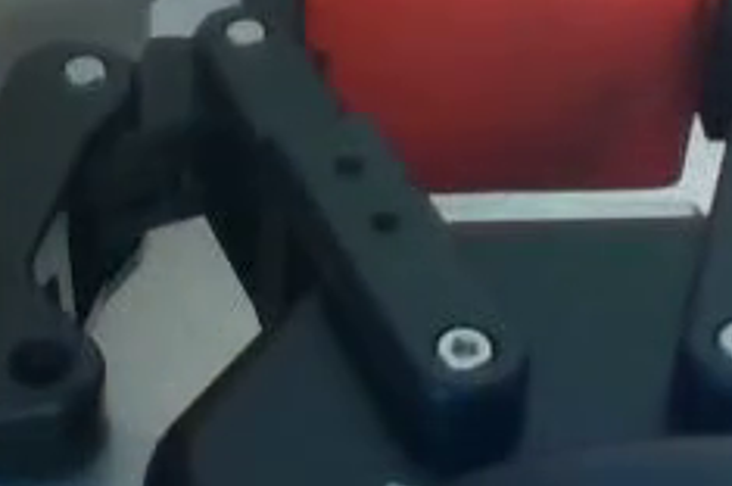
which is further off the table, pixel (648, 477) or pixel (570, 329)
Pixel (648, 477) is higher.
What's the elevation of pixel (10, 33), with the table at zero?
It's 0.0 centimetres up.
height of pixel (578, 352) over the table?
Its height is 12.3 centimetres.
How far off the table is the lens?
It's 21.7 centimetres up.
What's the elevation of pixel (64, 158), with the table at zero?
It's 8.6 centimetres up.
